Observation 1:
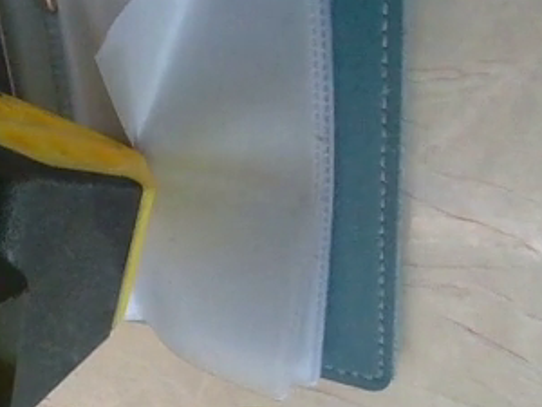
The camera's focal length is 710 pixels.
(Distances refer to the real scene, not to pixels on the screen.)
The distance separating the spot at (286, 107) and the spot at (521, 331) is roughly 6.8 centimeters.
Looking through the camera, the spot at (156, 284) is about 17.2 centimeters away.
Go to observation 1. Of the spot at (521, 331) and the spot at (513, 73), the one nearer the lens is the spot at (513, 73).
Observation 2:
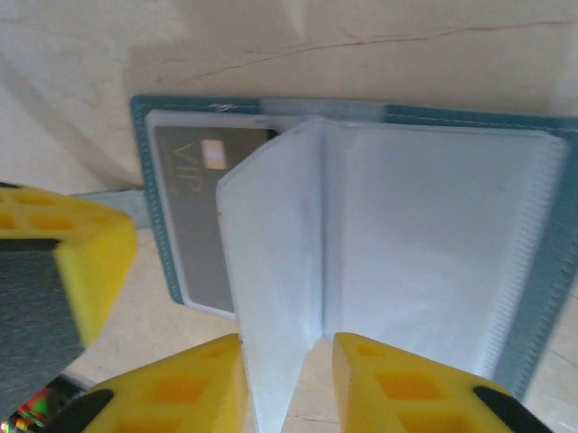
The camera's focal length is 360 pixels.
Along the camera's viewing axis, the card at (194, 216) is 14.8 centimeters out.
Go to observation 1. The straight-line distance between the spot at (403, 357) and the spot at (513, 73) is 7.0 centimeters.
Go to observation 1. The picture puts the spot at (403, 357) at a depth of 17.2 centimeters.
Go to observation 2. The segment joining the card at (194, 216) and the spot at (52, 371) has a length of 7.2 centimeters.
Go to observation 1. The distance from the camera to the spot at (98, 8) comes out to 15.6 centimeters.
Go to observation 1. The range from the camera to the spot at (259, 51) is 14.6 centimeters.
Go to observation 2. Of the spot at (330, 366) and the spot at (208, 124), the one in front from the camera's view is the spot at (208, 124).
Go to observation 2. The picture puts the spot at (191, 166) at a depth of 13.7 centimeters.
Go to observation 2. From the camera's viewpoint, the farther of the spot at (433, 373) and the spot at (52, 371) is the spot at (52, 371).
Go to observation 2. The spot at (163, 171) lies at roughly 14.5 centimeters from the camera.
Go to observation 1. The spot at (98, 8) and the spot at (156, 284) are 6.7 centimeters apart.
